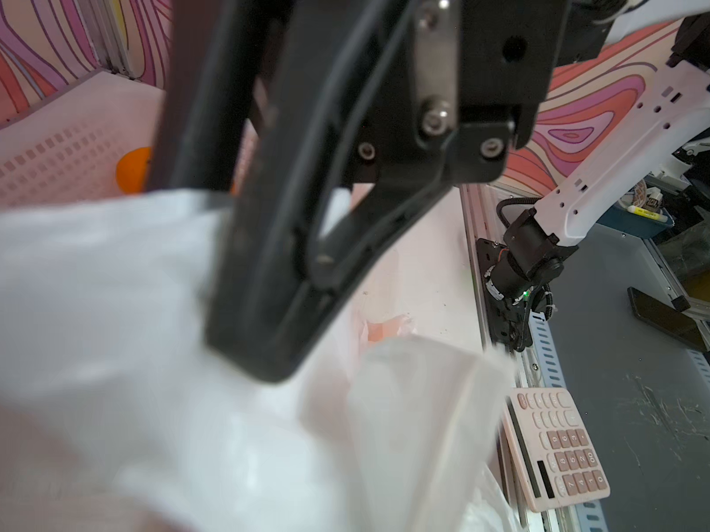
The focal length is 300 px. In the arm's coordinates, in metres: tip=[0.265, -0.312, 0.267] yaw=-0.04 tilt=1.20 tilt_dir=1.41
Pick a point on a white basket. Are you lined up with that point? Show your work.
White basket: at (47, 159)
Spot straight below the gripper: (309, 499)
Error right in the image ~ -0.320 m
Error up in the image ~ 0.252 m
Image right, in the arm's axes = (cos(yaw), sin(yaw)) = (cos(-0.04), sin(-0.04)) = (0.999, -0.040)
Image up, in the arm's axes = (-sin(yaw), cos(yaw)) = (0.040, 0.999)
Move = error right * image right + error up * image up = -0.320 * (0.999, -0.040) + 0.252 * (0.040, 0.999) = (-0.310, 0.265) m
Goal = tip + move = (0.265, -0.312) + (-0.310, 0.265) = (-0.045, -0.047) m
Distance to move = sqrt((-0.310)**2 + 0.265**2) = 0.408 m
Lined up (within 0.02 m)? 0.408 >= 0.02, so no
